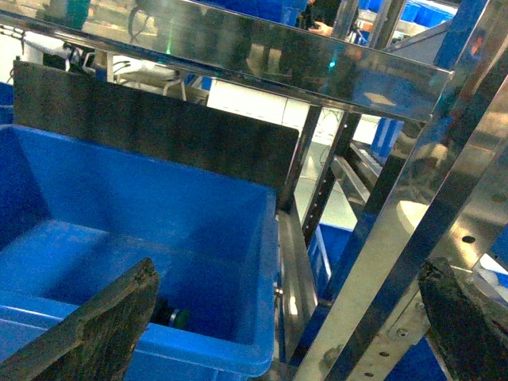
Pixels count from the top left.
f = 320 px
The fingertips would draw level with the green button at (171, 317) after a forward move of 21 centimeters.
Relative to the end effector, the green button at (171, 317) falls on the left.
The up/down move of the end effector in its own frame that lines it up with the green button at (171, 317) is 29 centimeters down.
